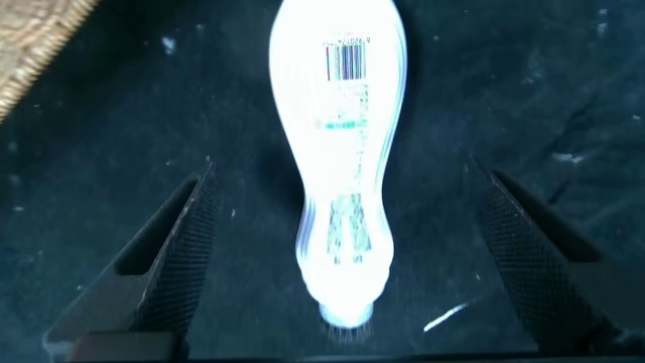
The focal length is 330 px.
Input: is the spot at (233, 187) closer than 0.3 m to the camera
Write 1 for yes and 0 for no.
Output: 1
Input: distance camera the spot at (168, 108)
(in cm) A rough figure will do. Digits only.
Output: 14
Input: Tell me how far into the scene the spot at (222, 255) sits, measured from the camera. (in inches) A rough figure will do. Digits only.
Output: 7
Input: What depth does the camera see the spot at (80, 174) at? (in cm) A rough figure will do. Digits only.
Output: 15
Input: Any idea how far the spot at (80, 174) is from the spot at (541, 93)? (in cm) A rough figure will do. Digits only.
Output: 21
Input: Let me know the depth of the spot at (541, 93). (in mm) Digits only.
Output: 134
